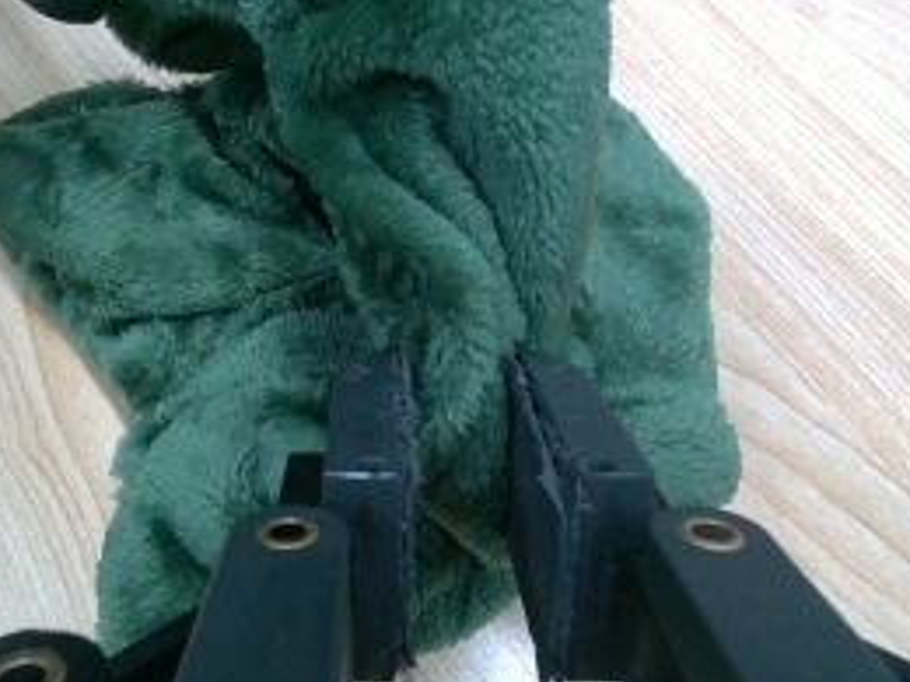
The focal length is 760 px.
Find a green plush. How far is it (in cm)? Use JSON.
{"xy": [400, 190], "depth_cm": 10.3}
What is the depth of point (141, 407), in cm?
15.1
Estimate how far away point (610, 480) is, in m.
0.074
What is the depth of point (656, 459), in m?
0.110
